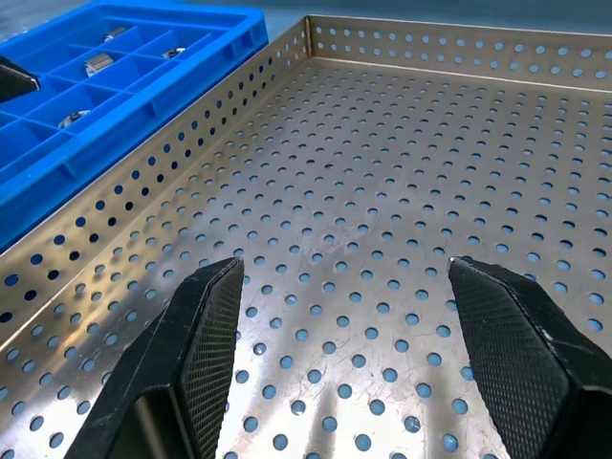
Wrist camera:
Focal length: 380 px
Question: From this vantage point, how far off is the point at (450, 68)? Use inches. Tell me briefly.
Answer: I'd say 13.0 inches.

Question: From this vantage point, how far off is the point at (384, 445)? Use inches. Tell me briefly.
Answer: I'd say 5.9 inches.

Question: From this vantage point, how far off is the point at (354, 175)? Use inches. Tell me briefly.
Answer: I'd say 10.2 inches.

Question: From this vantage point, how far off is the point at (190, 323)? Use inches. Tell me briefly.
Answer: I'd say 2.6 inches.

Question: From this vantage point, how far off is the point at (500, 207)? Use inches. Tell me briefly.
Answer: I'd say 8.7 inches.

